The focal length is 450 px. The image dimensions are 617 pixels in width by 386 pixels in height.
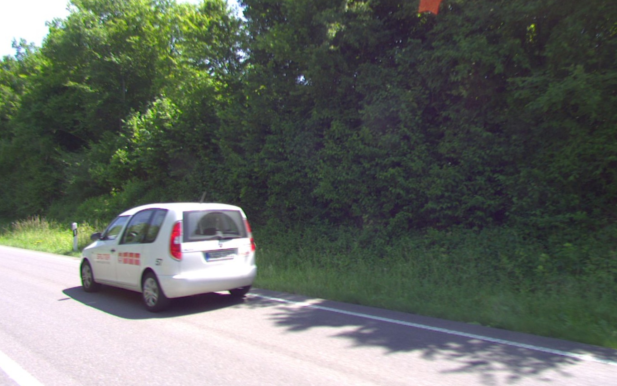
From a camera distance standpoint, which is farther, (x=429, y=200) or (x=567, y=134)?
(x=429, y=200)

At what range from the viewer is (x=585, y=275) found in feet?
25.2

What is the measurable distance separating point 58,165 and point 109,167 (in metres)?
9.40

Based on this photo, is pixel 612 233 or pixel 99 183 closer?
pixel 612 233

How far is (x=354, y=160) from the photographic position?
511 inches

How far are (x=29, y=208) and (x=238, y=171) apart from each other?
24538mm

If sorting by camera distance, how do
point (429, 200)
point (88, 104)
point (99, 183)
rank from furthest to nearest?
point (88, 104) → point (99, 183) → point (429, 200)

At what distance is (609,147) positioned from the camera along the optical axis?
8256mm

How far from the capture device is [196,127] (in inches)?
804

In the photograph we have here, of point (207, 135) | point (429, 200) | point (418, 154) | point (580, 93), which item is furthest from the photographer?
point (207, 135)

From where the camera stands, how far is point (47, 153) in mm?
35889

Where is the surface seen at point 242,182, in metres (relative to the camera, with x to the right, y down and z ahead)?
(-2.34, -0.37, 16.52)

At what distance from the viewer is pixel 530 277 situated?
8098 millimetres

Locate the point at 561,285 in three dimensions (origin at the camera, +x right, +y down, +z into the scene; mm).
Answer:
(4484, 1585, 7624)

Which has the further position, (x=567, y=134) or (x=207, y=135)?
(x=207, y=135)

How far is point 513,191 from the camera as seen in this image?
9.82m

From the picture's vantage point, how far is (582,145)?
28.6 ft

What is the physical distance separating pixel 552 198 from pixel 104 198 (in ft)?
83.2

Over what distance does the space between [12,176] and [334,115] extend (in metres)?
38.6

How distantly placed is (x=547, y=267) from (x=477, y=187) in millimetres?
2706

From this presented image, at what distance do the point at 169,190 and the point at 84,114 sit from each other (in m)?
17.9

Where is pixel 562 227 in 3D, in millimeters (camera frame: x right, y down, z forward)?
(5458, 720, 9247)

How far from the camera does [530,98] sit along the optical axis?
986 centimetres
